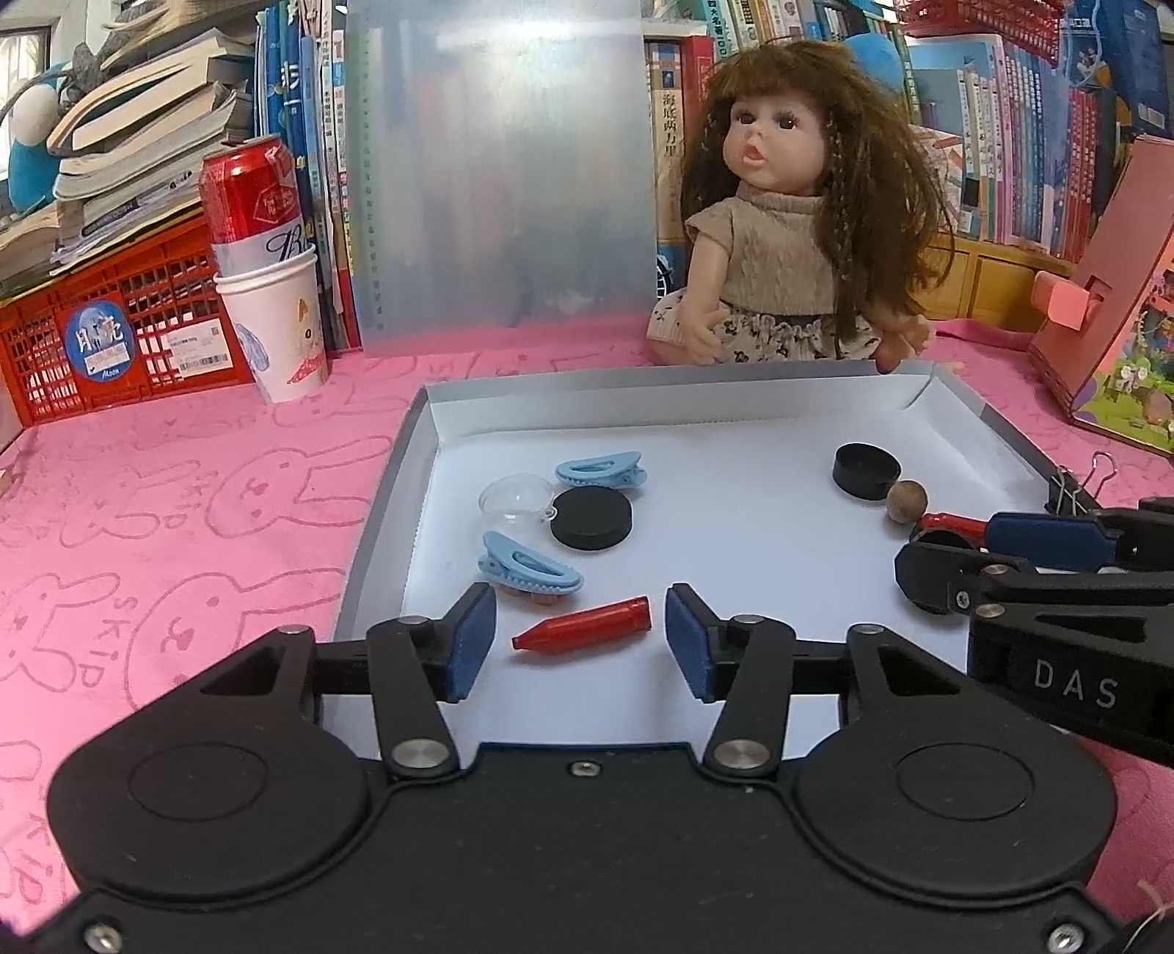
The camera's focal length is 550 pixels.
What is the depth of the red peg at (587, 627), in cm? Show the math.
Actual size ≈ 4.6 cm
Opposite edges: (513, 645), (650, 613)
Apparent size = √((650 − 513)² + (645 − 613)²) = 141 px
Distance from the camera = focal length × actual size / apparent size = 550 × 4.6 / 141 = 17.9 cm
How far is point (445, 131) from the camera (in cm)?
34.0
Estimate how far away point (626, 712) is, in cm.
15.3
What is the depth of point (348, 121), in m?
0.319
